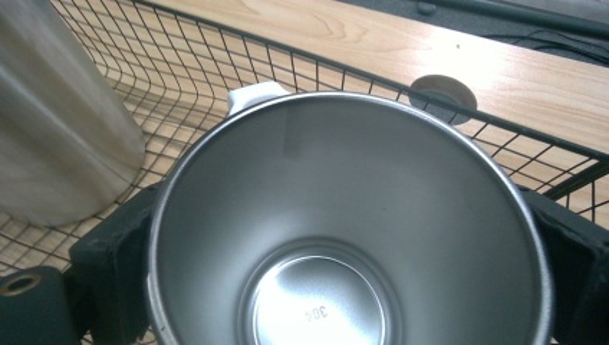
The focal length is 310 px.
What distance separates the surface at (111,295) from the tall steel tumbler @ (58,115)?
~0.116 m

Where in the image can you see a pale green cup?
no pale green cup in this image

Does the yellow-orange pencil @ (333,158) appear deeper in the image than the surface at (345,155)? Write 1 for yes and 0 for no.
not in frame

Find a steel cup and give the pixel.
(348,223)

